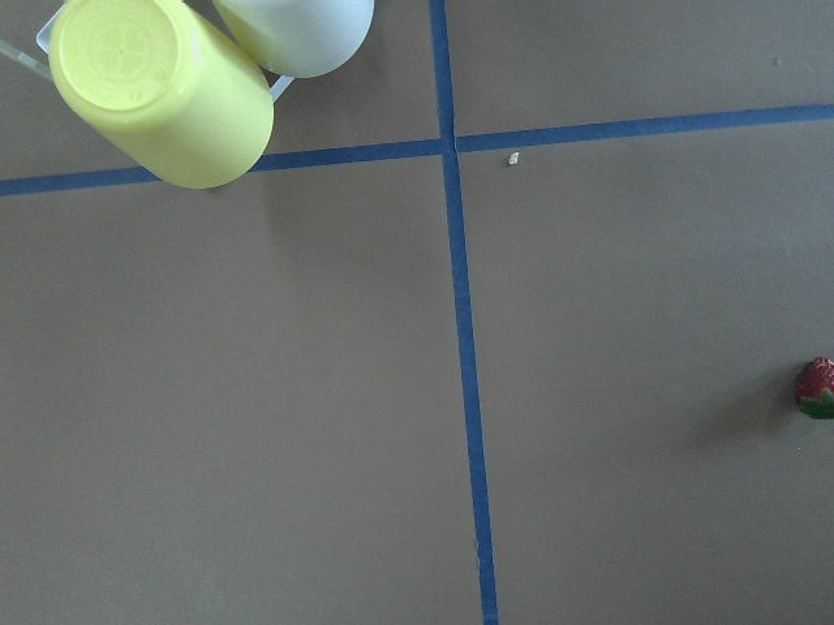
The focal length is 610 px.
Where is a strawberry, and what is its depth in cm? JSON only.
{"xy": [815, 383], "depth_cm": 35.7}
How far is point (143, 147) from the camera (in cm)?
23.9
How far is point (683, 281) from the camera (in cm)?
37.5
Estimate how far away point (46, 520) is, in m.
0.39
